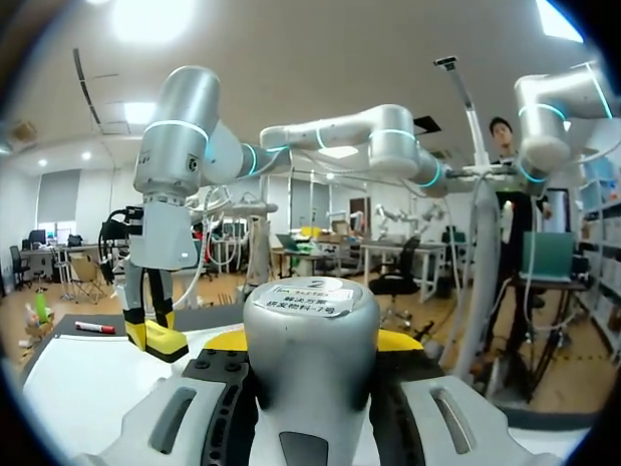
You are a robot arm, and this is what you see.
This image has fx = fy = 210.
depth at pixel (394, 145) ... 17.9in
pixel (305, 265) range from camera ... 160.2in
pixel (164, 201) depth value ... 8.1in
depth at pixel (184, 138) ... 8.0in
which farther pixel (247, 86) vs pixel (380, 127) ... pixel (247, 86)
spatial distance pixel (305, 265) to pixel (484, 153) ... 145.1in
